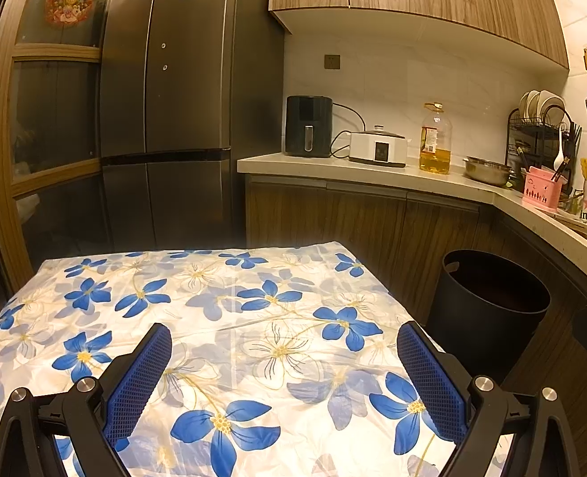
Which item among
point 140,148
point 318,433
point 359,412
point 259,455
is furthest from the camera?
point 140,148

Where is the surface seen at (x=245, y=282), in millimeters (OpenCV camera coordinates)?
(-83, 75, 468)

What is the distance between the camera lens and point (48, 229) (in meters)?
0.903

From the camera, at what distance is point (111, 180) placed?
107.5 cm

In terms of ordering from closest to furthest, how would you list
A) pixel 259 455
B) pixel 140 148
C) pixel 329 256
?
pixel 259 455 → pixel 329 256 → pixel 140 148

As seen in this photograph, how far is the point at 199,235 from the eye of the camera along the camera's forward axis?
103.9 cm

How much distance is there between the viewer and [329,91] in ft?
4.403

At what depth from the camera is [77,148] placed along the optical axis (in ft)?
3.315

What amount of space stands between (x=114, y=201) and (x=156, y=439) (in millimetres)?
1236

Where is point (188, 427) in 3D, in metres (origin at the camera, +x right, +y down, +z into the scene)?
(-0.099, 0.178, 0.202)

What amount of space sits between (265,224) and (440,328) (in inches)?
32.12

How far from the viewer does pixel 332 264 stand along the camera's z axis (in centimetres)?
58.5

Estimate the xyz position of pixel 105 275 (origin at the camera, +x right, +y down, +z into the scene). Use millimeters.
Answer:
(-364, 68, 442)

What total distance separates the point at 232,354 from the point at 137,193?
1.014 m

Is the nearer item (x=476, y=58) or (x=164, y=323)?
(x=164, y=323)

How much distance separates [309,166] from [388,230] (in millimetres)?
371

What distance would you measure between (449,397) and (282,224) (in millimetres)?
1022

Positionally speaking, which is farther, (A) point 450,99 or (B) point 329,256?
(A) point 450,99

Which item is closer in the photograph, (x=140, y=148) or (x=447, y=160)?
(x=140, y=148)

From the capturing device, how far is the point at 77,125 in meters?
0.974

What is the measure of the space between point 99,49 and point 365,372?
1629 mm

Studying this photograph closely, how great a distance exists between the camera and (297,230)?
1.072 metres

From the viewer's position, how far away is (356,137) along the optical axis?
3.757 feet
